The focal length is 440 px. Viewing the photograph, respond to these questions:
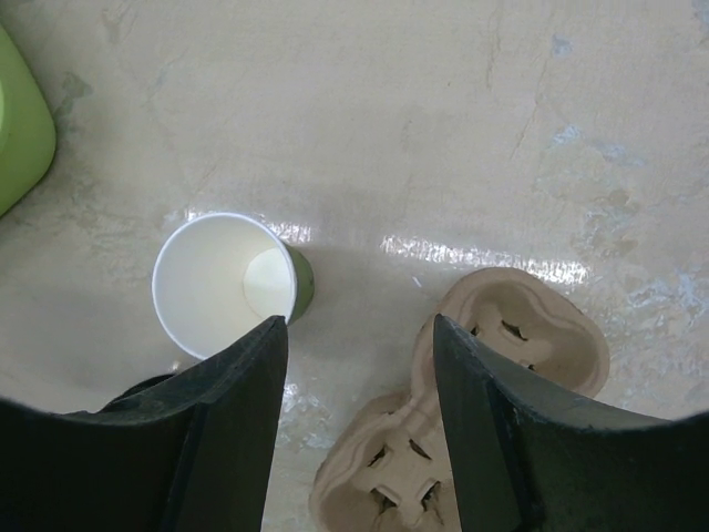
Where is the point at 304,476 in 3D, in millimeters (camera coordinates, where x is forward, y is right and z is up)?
(357, -49, -167)

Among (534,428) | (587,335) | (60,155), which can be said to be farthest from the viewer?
(60,155)

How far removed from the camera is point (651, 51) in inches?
12.90

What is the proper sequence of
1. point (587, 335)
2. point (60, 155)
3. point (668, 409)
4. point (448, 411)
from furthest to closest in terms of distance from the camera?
point (60, 155), point (668, 409), point (587, 335), point (448, 411)

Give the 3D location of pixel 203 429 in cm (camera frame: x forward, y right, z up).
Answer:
(7.1, -2.6, -2.6)

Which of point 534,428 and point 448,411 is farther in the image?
point 448,411

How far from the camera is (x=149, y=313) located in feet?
1.237

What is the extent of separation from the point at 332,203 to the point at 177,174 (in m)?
0.140

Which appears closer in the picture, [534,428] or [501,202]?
[534,428]

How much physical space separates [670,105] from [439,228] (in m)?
0.196

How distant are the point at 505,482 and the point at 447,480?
255mm

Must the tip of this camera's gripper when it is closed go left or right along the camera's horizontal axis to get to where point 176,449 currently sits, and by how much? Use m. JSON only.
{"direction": "left", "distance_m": 0.025}

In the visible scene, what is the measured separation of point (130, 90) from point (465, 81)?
0.955ft

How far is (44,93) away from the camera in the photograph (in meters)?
0.393

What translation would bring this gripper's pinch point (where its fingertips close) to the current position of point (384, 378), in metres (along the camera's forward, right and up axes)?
(0.200, 0.019, -0.067)

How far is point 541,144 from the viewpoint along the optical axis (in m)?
0.337

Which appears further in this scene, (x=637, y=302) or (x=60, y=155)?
(x=60, y=155)

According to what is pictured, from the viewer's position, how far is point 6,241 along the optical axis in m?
0.396

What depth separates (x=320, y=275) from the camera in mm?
358

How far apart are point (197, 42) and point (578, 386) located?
15.73 inches

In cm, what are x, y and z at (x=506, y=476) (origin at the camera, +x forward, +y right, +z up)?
(7.2, 2.4, -3.4)

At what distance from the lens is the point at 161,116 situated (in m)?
0.378

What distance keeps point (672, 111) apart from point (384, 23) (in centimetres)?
23.3

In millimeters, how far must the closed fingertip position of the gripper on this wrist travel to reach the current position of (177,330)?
153

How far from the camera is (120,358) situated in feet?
1.245

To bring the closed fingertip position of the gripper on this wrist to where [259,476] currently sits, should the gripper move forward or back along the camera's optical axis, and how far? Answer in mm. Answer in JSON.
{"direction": "back", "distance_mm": 40}

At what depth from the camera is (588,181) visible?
0.332 metres
